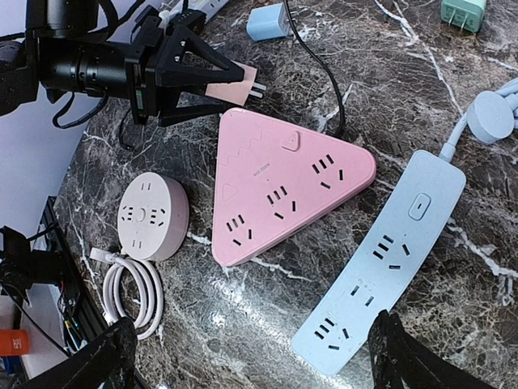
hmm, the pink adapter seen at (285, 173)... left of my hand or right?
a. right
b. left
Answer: a
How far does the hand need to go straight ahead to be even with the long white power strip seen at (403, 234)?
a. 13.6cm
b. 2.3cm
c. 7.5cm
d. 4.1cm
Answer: c
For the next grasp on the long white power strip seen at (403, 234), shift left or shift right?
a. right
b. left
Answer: a
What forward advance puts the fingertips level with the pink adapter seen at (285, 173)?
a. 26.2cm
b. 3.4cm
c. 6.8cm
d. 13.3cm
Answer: d
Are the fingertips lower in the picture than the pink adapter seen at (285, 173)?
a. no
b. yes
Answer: b
